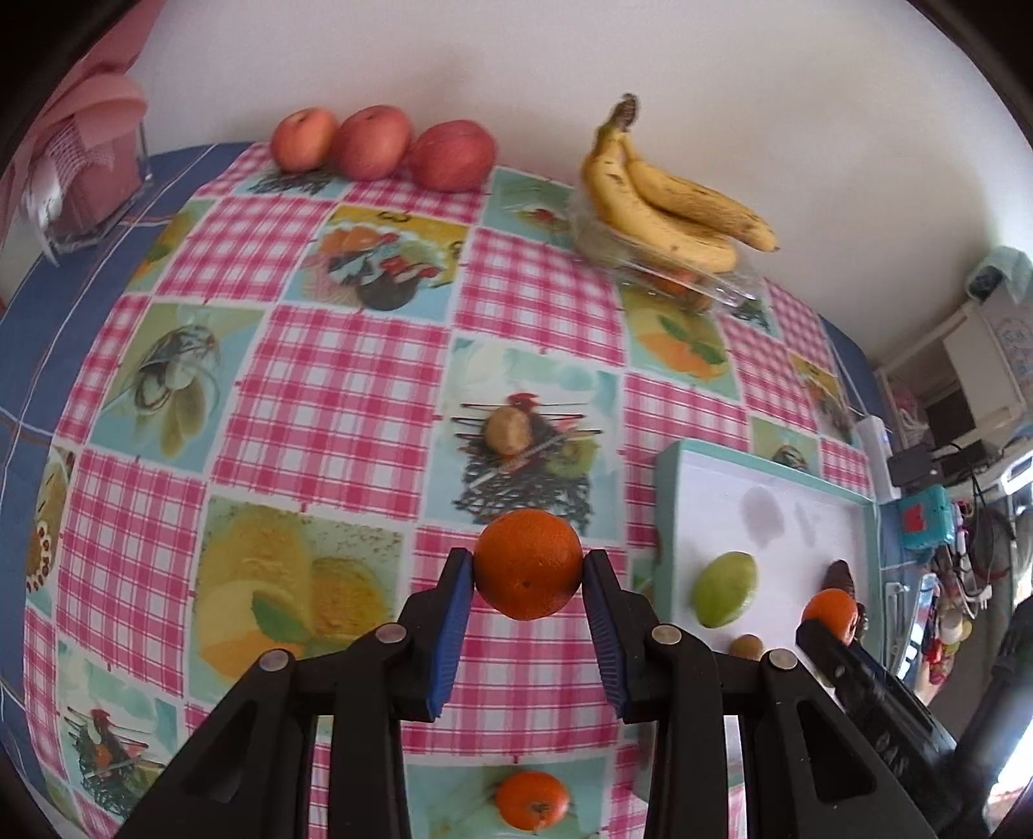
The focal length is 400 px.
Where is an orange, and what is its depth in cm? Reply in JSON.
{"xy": [529, 552], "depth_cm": 11.7}
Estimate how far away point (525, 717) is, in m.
0.176
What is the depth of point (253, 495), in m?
0.174
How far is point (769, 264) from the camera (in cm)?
41.7
